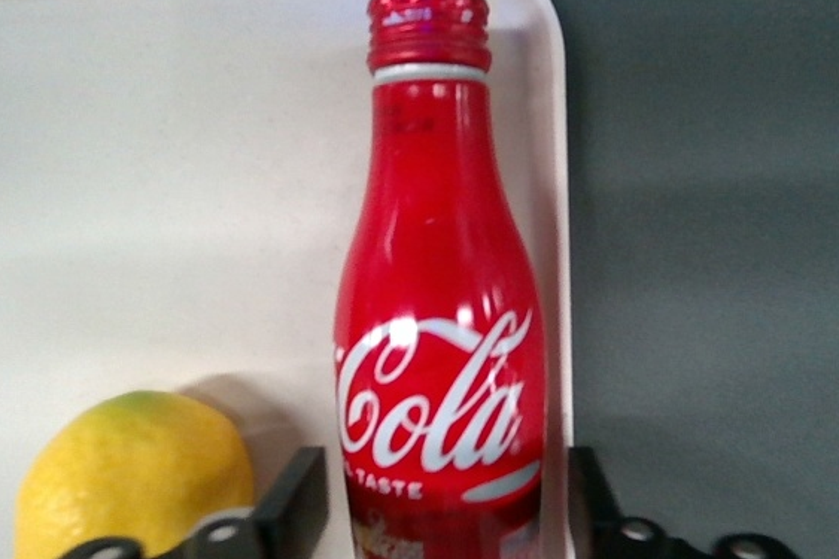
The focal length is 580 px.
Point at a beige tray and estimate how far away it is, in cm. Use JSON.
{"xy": [172, 139], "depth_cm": 16.6}
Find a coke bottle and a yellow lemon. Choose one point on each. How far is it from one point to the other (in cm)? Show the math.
Coke bottle: pixel (440, 289), depth ~ 12.1 cm
Yellow lemon: pixel (127, 482), depth ~ 12.9 cm
Gap across the image ~ 8.4 cm
Depth gap = 12.9 - 12.1 = 0.8 cm
Straight-line distance = sqrt(gap across the image**2 + depth gap**2) = sqrt(8.4**2 + 0.8**2) = 8.4 cm
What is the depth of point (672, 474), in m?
0.180
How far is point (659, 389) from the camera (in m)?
0.176
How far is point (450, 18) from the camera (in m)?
0.123
